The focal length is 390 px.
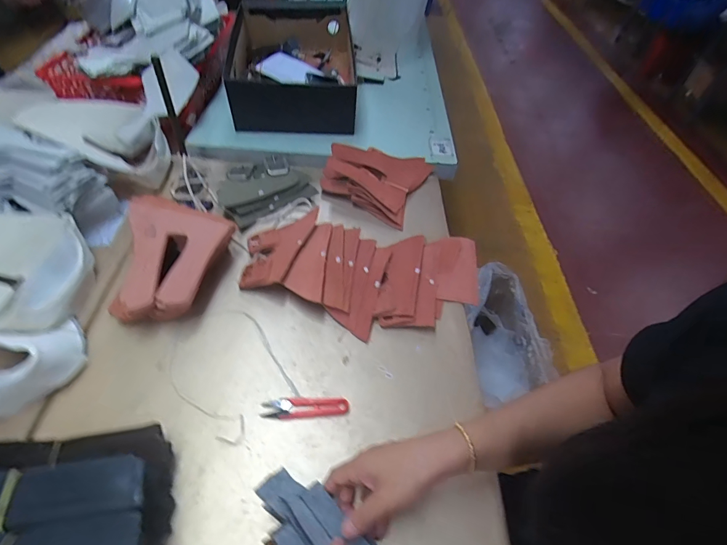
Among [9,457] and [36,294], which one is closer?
[9,457]

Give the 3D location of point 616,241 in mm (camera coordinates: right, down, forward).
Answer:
(1135, -140, 1733)

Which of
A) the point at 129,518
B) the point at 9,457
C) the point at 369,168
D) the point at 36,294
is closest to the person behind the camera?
the point at 129,518

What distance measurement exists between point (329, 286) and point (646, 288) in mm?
1449

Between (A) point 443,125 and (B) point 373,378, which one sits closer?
(B) point 373,378

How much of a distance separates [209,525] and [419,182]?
0.62 metres

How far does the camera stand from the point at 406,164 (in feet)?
2.44

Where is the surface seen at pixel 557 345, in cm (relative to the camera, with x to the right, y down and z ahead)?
(70.2, 26.4, 139.5)

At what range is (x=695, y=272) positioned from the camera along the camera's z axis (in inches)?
58.22

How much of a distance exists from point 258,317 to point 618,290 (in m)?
1.47

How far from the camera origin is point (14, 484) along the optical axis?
333mm

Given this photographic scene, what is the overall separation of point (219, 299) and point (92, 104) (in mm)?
436

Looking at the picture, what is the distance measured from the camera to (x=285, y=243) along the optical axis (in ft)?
1.96

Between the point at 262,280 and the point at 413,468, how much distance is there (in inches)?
12.70

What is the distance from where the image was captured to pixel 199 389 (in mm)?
476

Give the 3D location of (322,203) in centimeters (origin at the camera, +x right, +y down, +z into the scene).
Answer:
(-7.4, -12.4, 69.8)

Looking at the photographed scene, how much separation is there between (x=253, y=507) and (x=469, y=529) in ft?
0.74

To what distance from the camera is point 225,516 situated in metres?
0.40

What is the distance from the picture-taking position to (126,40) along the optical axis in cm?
74.8

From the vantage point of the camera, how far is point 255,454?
0.44 m

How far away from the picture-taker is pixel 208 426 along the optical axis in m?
0.45

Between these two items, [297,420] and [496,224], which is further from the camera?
[496,224]

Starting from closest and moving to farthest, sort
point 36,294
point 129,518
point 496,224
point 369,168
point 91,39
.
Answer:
point 129,518
point 36,294
point 369,168
point 91,39
point 496,224
